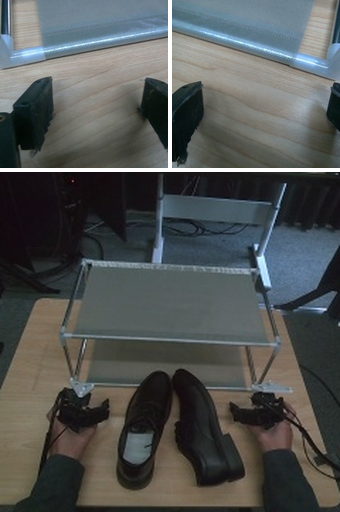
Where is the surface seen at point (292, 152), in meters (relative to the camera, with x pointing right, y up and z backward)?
(0.022, -0.041, -0.092)

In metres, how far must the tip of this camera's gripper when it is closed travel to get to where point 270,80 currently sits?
0.011

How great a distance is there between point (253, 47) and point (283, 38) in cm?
2.9

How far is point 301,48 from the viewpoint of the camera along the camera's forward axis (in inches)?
5.03

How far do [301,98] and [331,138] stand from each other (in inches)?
1.21

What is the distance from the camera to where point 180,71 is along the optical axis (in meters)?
0.115

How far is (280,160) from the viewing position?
0.090 m

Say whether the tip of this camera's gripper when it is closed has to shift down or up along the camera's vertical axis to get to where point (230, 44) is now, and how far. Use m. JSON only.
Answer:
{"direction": "up", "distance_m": 0.039}

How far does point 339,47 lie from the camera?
9.3 cm

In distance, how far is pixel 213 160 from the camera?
3.47 inches

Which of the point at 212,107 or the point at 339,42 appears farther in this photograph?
the point at 339,42

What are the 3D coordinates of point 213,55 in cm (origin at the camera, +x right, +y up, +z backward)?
(-3.5, 2.3, -12.2)

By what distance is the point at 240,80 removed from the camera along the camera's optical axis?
0.113m

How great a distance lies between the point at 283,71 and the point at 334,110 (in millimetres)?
46

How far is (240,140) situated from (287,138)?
0.030 m

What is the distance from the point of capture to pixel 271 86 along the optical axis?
11.2 cm

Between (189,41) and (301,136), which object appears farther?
(189,41)

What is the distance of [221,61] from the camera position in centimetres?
12.0

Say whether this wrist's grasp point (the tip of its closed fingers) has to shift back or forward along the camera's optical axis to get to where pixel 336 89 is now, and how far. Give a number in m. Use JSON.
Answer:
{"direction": "back", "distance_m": 0.028}

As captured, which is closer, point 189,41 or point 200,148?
point 200,148

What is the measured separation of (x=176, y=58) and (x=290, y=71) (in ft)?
0.298

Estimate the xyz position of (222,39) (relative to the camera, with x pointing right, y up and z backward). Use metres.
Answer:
(-0.027, 0.036, -0.123)

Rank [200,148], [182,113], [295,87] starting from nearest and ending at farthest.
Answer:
1. [182,113]
2. [200,148]
3. [295,87]

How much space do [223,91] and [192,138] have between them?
36mm

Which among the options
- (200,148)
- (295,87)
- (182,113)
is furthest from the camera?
(295,87)

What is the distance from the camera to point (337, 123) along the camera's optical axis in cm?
8.3

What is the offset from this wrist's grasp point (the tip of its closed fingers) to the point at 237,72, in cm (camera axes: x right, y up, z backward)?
(-1.9, 1.5, -0.4)
